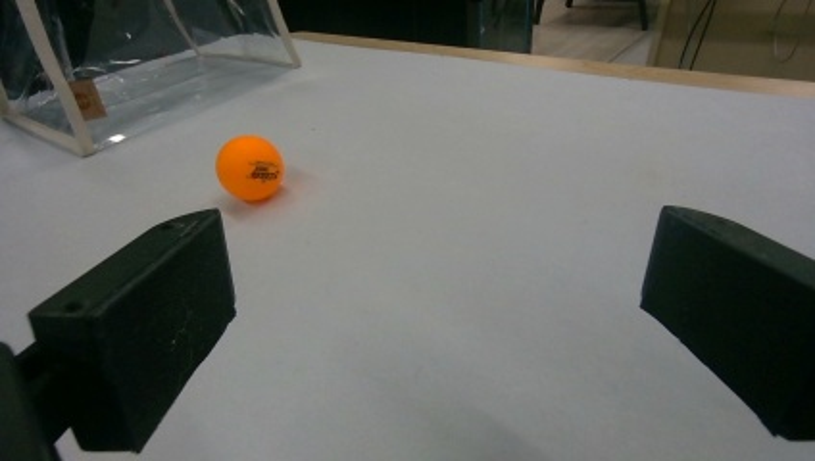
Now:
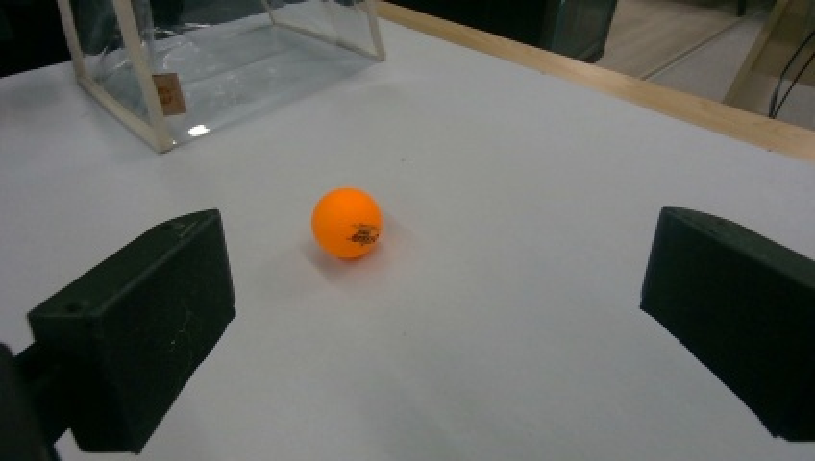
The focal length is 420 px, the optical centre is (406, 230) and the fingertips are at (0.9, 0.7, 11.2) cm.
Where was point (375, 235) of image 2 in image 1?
[275, 171]
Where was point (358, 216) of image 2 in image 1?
[255, 155]
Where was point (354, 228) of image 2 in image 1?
[251, 165]
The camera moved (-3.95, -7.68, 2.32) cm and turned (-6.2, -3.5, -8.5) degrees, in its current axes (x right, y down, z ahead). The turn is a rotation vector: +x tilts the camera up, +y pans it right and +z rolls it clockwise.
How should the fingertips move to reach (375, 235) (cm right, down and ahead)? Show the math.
Match in image 1: (275, 171)
Lens distortion: small
Corrected for the turn = (275, 171) rotated by (6.2, 3.5, 8.5) degrees = (313, 108)
Disparity in y = 108 - 235 = -127 px
Pixels from centre = 108 - 230 = -122 px
Depth = (focal length × move down - pixels from centre × move ahead) / disparity = (420 × (-7.68) - (-122) × 2.32) / (-127) = (-3225.6 - (-283.04)) / (-127) = -2942.56 / (-127) = 23.2 cm
Right of the camera = (x - centre x) × depth / focal length = (375 - 406) × 23.2 / 420 = -1.7 cm
Down from the camera = (y - centre y) × depth / focal length = (235 - 230) × 23.2 / 420 = 0.3 cm
From the fingertips = (right, down, depth) - fingertips = (-1.7, 0.3, 23.2) - (0.9, 0.7, 11.2) = (-2.6, -0.4, 12.0) cm
Between the fingers? no
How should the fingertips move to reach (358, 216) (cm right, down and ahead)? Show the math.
Match in image 1: (255, 155)
Lens distortion: small
Corrected for the turn = (255, 155) rotated by (6.2, 3.5, 8.5) degrees = (296, 89)
Disparity in y = 89 - 216 = -127 px
Pixels from centre = 89 - 230 = -141 px
Depth = (focal length × move down - pixels from centre × move ahead) / disparity = (420 × (-7.68) - (-141) × 2.32) / (-127) = (-3225.6 - (-327.12)) / (-127) = -2898.48 / (-127) = 22.8 cm
Right of the camera = (x - centre x) × depth / focal length = (358 - 406) × 22.8 / 420 = -2.6 cm
Down from the camera = (y - centre y) × depth / focal length = (216 - 230) × 22.8 / 420 = -0.8 cm
From the fingertips = (right, down, depth) - fingertips = (-2.6, -0.8, 22.8) - (0.9, 0.7, 11.2) = (-3.5, -1.5, 11.6) cm
Between the fingers? no
